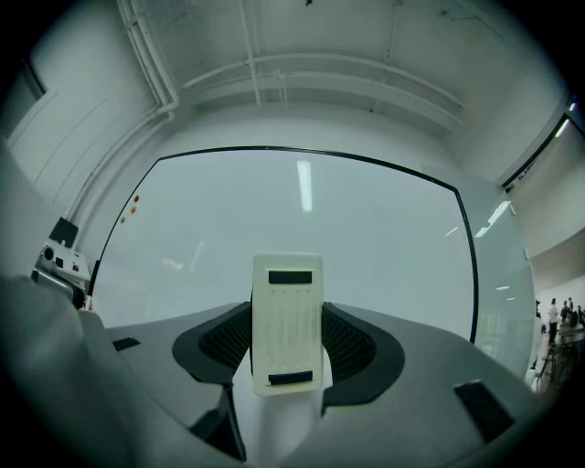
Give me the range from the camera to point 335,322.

7.3 centimeters

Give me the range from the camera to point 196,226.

27.4 centimeters

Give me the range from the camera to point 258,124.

113.2 centimeters

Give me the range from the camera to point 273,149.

35.1 centimeters

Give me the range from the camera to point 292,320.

8.7 centimeters

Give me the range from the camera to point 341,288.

19.4 centimeters

